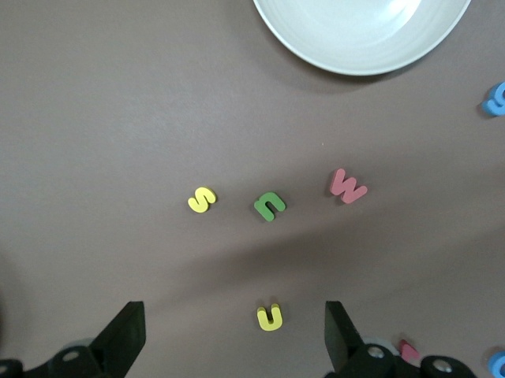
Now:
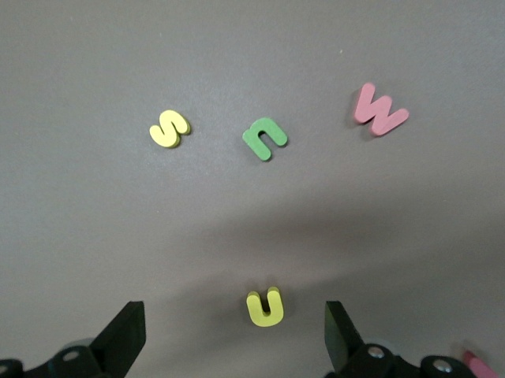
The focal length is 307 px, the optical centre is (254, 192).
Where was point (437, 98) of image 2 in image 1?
[386, 177]
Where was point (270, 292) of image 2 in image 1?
[273, 307]
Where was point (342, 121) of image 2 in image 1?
[323, 194]
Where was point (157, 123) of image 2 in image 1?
[193, 196]
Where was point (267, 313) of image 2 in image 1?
[271, 321]
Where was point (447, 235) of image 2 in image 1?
[390, 267]
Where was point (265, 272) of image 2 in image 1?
[270, 295]
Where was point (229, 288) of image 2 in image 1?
[245, 306]
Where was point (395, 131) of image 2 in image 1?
[358, 200]
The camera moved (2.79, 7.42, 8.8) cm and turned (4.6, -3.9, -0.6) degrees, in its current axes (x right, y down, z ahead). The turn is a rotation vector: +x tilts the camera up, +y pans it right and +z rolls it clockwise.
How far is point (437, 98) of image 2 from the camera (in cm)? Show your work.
Match in image 1: (386, 177)
Lens distortion: small
With the camera's turn undone = (386, 177) rotated by (-4.6, 3.9, 0.6) degrees = (412, 203)
Shift in y = 203 - 98 = 105 px
Pixels from centre = 203 - 192 = 11 px
Depth = (focal length * move down - pixels from centre * move ahead) / shift = (307 * 7.42 - 11 * 8.8) / 105 = (2277.94 - 96.8) / 105 = 2181.14 / 105 = 20.8 cm
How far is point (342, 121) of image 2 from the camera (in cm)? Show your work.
Match in image 1: (323, 194)
Lens distortion: small
With the camera's turn undone = (323, 194) rotated by (-4.6, 3.9, 0.6) degrees = (345, 220)
Shift in y = 220 - 121 = 99 px
Pixels from centre = 220 - 192 = 28 px
Depth = (focal length * move down - pixels from centre * move ahead) / shift = (307 * 7.42 - 28 * 8.8) / 99 = (2277.94 - 246.4) / 99 = 2031.54 / 99 = 20.5 cm
